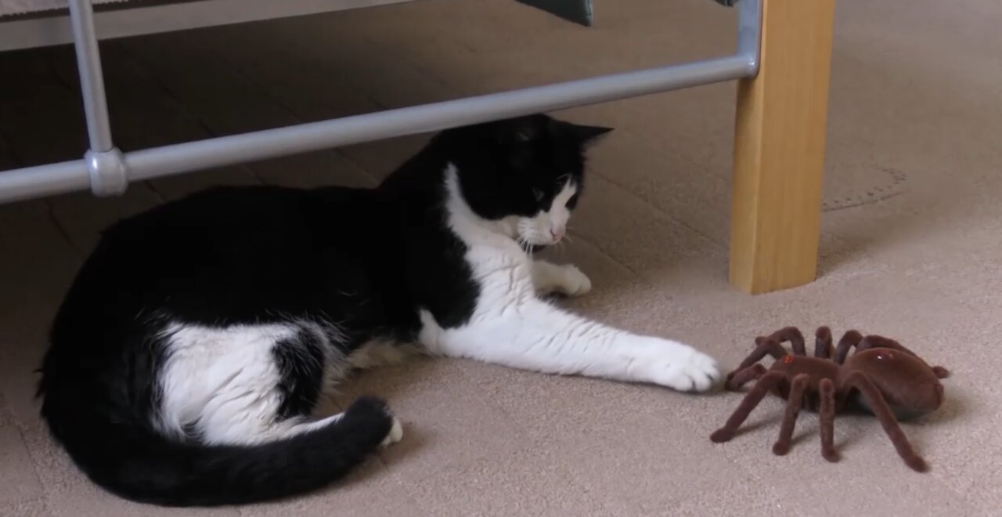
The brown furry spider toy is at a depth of 4.1 ft.
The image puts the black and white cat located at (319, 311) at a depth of 4.4 ft.
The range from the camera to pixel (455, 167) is 4.6 ft.
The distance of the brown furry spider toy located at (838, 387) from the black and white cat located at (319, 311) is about 1.4 ft.
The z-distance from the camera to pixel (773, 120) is 4.7 ft.
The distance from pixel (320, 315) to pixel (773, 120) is 1.4 ft.
